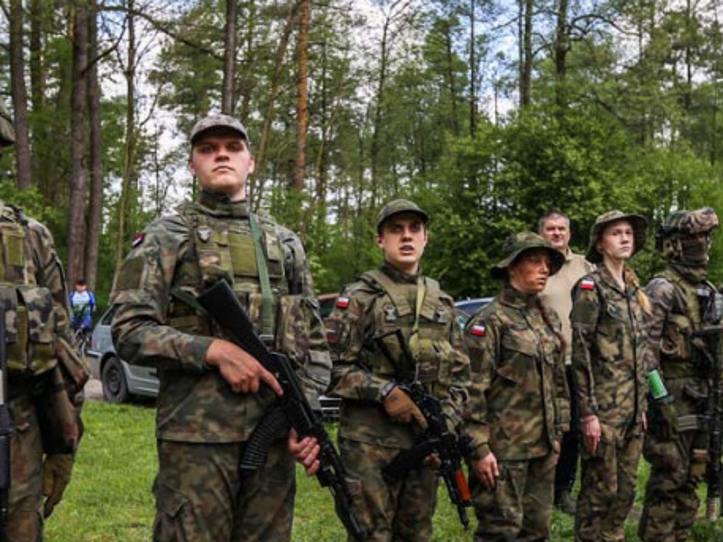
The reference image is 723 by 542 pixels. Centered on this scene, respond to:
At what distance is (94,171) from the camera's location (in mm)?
16958

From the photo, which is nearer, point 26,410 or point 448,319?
point 26,410

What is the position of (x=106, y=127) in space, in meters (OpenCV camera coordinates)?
(-7.84, -4.37, 23.17)

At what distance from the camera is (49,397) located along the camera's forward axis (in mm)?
2405

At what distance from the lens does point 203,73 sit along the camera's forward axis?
63.1 ft

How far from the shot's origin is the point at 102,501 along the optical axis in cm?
571

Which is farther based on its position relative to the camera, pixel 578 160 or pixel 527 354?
pixel 578 160

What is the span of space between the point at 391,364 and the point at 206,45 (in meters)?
12.8

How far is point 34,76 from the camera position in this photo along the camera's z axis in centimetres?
1876

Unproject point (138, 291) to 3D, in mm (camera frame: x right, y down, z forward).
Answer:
(-797, 77, 2653)

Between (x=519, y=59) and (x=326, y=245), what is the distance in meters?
7.06

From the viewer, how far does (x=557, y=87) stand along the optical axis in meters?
17.4

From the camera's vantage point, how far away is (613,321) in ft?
13.9

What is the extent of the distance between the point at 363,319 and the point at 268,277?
0.70 m

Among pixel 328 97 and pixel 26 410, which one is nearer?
pixel 26 410

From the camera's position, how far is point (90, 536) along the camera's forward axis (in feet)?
16.2

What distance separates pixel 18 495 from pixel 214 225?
3.74ft

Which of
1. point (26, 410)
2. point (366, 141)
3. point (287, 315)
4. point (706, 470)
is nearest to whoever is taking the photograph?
point (26, 410)

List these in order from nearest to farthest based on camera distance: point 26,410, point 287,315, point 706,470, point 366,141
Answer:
point 26,410 → point 287,315 → point 706,470 → point 366,141

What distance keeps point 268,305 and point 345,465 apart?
3.18 feet

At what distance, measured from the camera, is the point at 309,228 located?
20744mm

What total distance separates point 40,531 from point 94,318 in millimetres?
14889

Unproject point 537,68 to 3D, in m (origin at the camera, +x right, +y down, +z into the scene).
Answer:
(4.45, -5.13, 19.59)
